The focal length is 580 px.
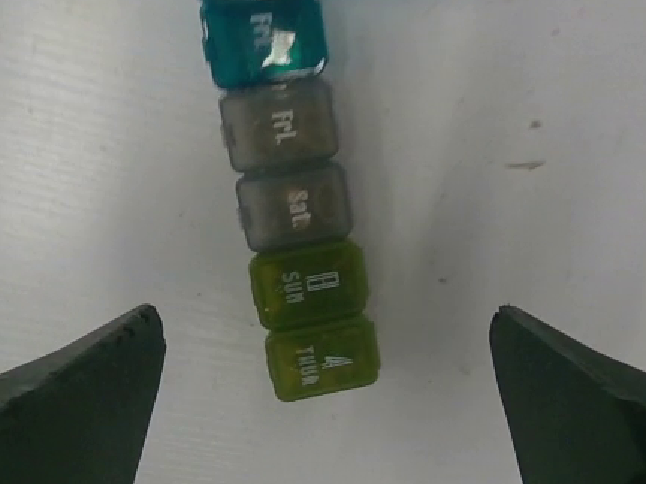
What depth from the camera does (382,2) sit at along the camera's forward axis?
0.216 meters

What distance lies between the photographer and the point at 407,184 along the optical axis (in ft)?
0.756

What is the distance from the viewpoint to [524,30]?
8.73 inches

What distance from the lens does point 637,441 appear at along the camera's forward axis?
0.079 m

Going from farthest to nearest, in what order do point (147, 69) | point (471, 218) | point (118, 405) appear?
point (471, 218)
point (147, 69)
point (118, 405)

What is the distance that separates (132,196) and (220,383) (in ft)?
0.275

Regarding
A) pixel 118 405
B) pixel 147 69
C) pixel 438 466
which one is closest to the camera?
pixel 118 405

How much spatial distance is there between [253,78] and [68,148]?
0.256ft

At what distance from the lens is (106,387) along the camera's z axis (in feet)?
0.369

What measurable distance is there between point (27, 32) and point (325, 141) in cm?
11.4

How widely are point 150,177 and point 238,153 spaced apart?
0.043 m

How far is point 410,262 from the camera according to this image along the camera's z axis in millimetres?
237

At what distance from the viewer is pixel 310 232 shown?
0.684 feet

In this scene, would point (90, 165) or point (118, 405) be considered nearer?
point (118, 405)

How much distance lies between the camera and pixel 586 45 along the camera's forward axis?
0.224 metres

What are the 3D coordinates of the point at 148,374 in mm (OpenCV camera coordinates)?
(-41, 31, 138)

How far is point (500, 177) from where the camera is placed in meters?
0.232

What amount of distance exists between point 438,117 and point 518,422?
132mm

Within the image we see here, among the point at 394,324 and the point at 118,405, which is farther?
the point at 394,324

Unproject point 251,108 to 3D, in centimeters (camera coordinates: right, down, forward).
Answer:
(-2.4, -4.5, 19.8)

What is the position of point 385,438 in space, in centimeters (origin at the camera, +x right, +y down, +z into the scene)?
(2.7, 8.6, 25.2)

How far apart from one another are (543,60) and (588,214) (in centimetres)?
6.5
